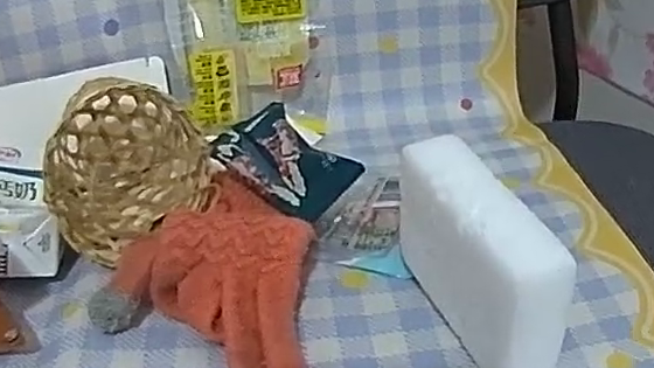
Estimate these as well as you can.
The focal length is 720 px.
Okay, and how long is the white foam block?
roughly 11.2 cm

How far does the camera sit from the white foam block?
roughly 27.6 cm

